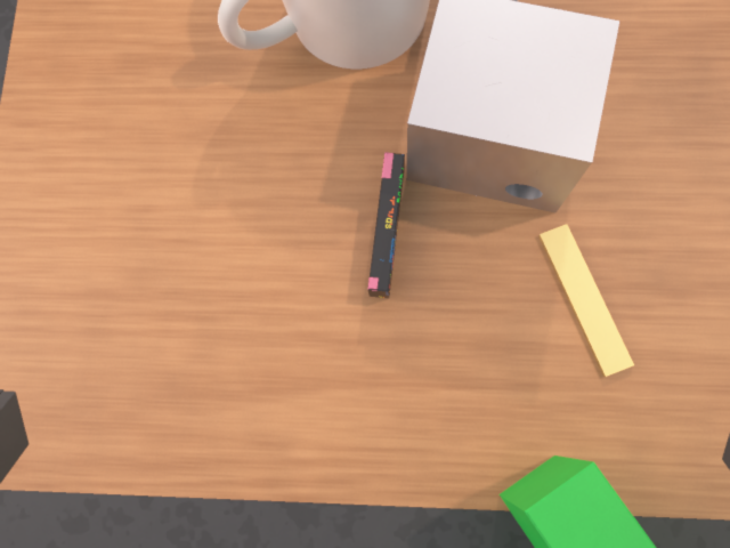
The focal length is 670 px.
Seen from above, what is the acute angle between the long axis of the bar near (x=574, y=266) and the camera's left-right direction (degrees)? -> 69
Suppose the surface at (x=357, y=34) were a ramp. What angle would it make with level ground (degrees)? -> 87
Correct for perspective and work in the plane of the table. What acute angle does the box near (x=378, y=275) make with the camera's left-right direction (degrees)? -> 83
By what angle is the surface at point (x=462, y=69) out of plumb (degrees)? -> 90
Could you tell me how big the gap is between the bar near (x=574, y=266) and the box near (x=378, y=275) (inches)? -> 3.0
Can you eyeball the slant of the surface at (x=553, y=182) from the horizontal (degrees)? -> 90
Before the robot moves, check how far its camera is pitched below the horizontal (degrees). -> 77
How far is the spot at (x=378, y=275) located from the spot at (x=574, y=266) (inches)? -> 4.1
